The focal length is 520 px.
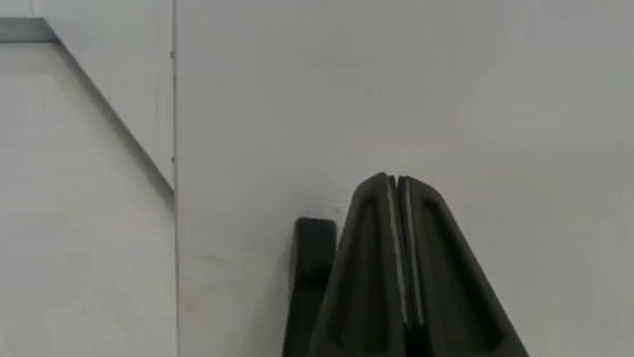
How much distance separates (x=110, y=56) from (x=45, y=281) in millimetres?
653

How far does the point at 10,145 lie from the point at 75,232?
457mm

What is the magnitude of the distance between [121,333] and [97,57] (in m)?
0.899

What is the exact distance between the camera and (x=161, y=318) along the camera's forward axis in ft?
3.430

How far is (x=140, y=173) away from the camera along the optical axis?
149.1cm

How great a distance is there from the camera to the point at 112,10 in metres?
1.356

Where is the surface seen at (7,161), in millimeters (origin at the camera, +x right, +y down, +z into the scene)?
(-817, -44, 1436)

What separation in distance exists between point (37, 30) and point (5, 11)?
0.111m

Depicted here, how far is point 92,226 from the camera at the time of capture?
1.261m

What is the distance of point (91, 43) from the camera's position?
5.251ft

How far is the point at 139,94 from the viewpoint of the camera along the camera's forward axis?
130.1cm

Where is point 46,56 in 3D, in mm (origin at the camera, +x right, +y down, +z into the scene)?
(-1031, -467, 2093)

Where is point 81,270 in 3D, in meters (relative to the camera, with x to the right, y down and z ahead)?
(-0.497, 0.198, 1.129)

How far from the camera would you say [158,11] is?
1.085 m

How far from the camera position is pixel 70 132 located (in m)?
1.530

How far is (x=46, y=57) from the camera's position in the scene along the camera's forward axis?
2082 millimetres
